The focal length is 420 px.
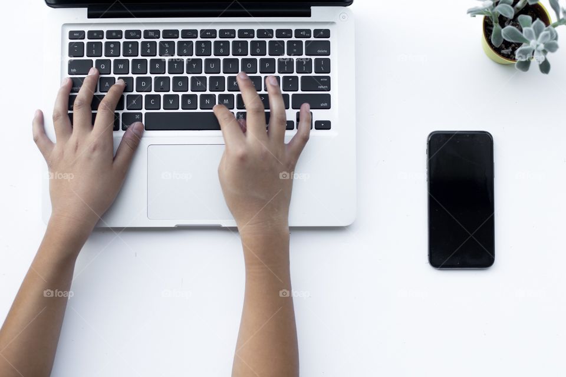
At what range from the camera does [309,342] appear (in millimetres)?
606

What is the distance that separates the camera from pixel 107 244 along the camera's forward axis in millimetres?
616

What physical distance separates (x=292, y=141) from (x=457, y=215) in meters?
0.26

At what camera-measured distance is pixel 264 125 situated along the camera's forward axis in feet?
1.89

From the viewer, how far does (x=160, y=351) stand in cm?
60

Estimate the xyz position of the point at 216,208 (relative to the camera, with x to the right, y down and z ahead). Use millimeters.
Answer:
(-94, 29, 594)

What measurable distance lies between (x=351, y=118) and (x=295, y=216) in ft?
0.51

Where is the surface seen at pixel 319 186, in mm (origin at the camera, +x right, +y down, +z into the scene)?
(51, -3, 587)

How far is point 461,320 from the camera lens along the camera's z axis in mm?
615

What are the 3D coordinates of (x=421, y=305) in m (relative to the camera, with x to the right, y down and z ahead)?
(0.20, 0.17, 0.61)

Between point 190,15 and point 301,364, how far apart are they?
20.5 inches

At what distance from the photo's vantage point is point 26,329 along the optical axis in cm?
55

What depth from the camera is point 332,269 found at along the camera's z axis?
2.02 ft

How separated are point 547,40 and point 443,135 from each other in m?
0.17

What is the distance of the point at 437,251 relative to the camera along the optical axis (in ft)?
2.01

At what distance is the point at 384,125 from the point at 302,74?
0.48 ft

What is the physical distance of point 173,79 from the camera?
583mm

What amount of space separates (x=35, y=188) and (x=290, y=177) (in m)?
0.38
